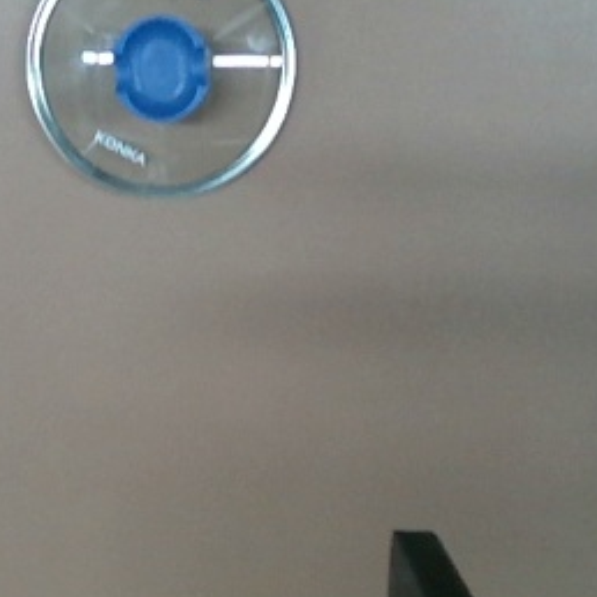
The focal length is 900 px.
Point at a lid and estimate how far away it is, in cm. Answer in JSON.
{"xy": [163, 38], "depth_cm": 53.2}
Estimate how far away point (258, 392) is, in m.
0.634
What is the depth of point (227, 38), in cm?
58.4
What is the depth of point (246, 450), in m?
0.643
